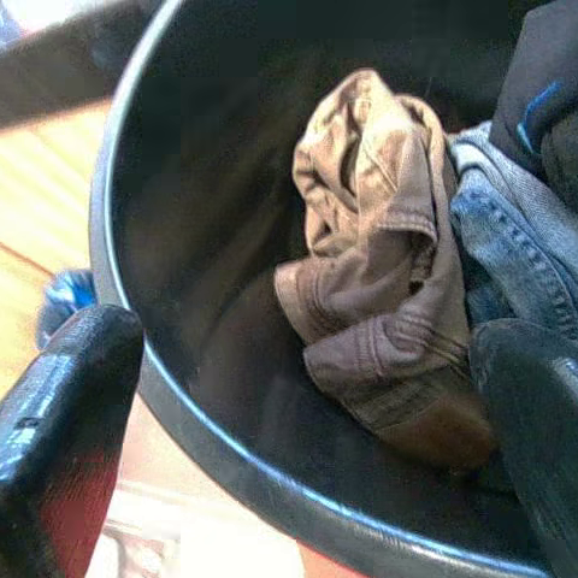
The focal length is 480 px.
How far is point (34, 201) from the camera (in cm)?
83.2
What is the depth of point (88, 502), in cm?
7.0
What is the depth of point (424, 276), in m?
0.23
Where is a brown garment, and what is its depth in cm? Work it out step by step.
Pixel: (373, 304)
Edge pixels: (342, 82), (397, 448)
Apparent span = sqrt((397 - 342)^2 + (448 - 82)^2) = 370 px
Actual span ≈ 20.0 cm
Distance from the camera = focal length * actual span / apparent span = 480 * 20.0 / 370 = 25.9 cm
